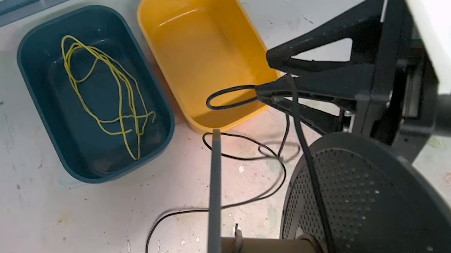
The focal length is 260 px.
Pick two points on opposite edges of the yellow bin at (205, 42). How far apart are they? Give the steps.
True size ≈ 16.8 cm
Opposite edges: (163, 73), (254, 28)
Size in the image = √((254 − 163)² + (73 − 28)²) = 102 px
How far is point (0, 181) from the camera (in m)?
0.406
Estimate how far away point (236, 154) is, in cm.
44.7
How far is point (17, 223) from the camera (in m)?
0.396
